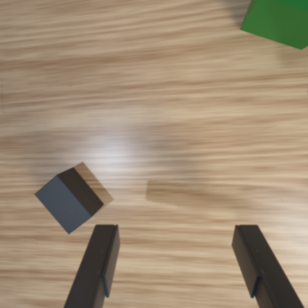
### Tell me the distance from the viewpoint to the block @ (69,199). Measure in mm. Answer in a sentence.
It's about 177 mm away.

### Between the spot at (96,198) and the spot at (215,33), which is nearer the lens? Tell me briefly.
Should be the spot at (215,33).

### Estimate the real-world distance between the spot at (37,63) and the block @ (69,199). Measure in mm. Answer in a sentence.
I get 119 mm.

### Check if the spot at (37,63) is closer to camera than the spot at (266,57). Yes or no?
No.

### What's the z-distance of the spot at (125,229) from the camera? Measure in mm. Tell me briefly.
Roughly 203 mm.

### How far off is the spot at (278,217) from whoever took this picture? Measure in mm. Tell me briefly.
178 mm or so.

